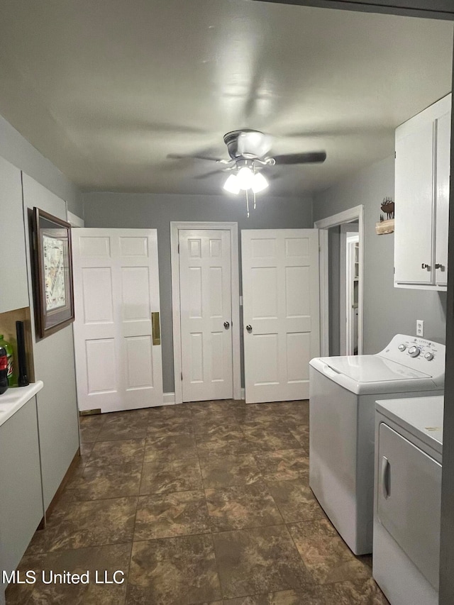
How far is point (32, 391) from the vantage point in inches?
80.9

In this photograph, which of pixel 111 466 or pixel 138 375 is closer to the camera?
pixel 111 466

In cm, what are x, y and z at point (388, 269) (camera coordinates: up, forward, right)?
(25, 289, 124)

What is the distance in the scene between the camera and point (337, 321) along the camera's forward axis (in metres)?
4.52

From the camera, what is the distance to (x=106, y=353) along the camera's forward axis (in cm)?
400

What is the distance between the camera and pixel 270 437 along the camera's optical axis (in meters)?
3.39

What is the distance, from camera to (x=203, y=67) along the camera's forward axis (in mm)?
1612

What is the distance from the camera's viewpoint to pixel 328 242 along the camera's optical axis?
4.32 metres

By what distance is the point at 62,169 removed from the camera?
3133 millimetres

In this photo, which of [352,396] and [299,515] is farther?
[299,515]

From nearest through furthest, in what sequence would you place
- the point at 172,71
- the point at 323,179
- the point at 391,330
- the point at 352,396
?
1. the point at 172,71
2. the point at 352,396
3. the point at 391,330
4. the point at 323,179

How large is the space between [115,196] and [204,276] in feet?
4.24

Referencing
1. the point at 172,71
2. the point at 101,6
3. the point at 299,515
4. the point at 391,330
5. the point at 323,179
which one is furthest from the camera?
the point at 323,179

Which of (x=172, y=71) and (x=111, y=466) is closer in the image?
(x=172, y=71)

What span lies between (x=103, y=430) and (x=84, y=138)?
8.54ft

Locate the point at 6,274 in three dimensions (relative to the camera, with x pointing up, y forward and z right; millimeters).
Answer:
(135, 1785, -1046)

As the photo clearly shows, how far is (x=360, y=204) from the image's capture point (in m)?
3.29

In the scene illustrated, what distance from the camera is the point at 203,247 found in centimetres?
426

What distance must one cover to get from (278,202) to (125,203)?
1.74 m

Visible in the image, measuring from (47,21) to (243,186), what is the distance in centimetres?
140

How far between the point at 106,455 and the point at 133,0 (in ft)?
9.99

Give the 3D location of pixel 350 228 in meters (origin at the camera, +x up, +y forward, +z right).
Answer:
(0.88, 4.48, 1.48)

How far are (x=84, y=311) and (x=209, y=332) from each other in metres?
1.38
